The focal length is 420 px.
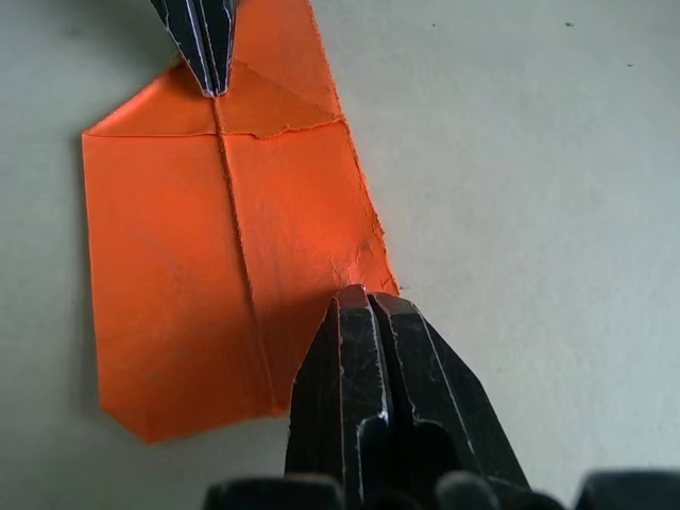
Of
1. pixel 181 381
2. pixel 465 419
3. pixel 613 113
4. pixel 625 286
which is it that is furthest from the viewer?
pixel 613 113

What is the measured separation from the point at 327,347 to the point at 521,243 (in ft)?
0.254

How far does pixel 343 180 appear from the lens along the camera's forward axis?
0.386 ft

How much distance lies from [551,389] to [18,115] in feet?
0.512

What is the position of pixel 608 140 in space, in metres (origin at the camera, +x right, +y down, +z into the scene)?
(0.095, -0.039, 0.146)

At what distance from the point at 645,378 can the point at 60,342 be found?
147 millimetres

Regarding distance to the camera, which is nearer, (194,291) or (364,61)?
(194,291)

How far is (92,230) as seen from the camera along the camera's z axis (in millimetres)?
99

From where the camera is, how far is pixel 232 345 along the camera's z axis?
95 mm

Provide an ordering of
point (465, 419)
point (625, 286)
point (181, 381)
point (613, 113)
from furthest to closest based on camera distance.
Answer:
point (613, 113), point (625, 286), point (181, 381), point (465, 419)

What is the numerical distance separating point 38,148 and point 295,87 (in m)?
0.071

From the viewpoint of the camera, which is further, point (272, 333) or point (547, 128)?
point (547, 128)

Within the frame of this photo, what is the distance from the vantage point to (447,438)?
5.7 centimetres

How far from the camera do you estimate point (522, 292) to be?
116 mm

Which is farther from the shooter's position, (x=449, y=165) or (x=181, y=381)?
(x=449, y=165)

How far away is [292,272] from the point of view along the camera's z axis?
0.341 feet

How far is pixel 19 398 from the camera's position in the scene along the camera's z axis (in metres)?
0.084

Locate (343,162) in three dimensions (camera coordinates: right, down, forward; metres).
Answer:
(0.001, -0.026, 0.120)

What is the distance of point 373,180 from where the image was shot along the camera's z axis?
0.121 metres

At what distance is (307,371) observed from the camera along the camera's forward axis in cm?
6.9

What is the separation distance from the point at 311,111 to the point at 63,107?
0.068 meters

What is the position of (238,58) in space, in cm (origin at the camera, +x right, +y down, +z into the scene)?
(-3.2, -6.0, 12.8)

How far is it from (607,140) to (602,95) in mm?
22
